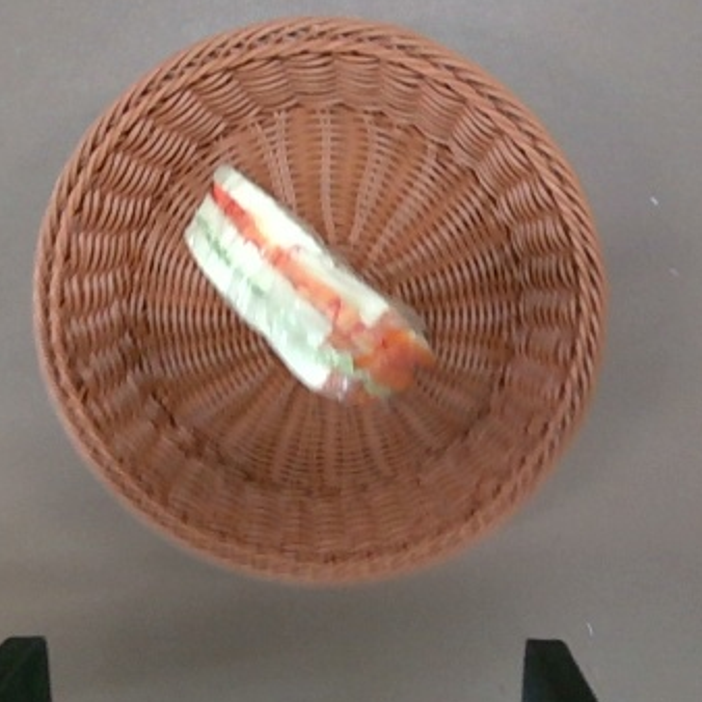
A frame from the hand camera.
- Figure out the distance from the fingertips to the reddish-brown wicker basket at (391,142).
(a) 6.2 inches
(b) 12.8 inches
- (b)
